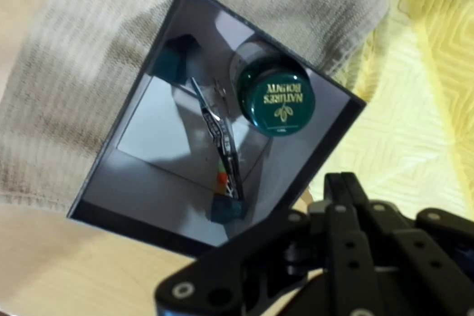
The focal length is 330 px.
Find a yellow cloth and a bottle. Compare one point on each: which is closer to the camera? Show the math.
Yellow cloth: pixel (454, 146), depth ≈ 36.9 cm
Bottle: pixel (269, 78), depth ≈ 18.2 cm
Comparison: 18.2 < 36.9
Closer to the camera: bottle
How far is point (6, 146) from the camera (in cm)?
27.6
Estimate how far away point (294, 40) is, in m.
0.28
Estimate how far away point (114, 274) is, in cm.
37.7
